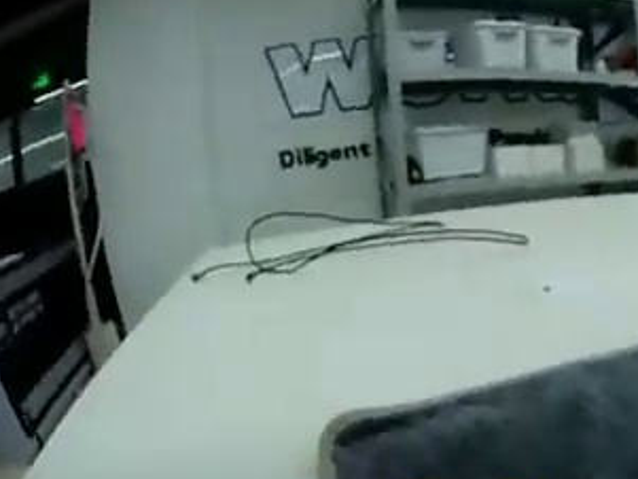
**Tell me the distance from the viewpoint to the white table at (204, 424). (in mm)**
It's about 294 millimeters away.

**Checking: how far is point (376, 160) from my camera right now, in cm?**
Point (376, 160) sits about 263.5 centimeters away.

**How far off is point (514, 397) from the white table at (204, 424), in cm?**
I get 21.2 centimeters.

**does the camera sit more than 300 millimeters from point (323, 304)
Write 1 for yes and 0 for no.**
1

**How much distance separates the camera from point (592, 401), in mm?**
The depth is 216 millimeters.

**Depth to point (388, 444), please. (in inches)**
It's about 8.9 inches away.

